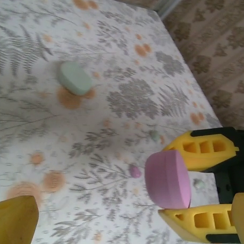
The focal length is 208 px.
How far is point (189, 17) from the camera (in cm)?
71.8
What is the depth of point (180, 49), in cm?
76.8
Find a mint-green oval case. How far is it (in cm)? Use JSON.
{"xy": [74, 78], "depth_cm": 34.2}
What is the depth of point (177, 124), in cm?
51.7
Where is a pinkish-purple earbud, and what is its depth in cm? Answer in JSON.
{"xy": [135, 171], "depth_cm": 36.3}
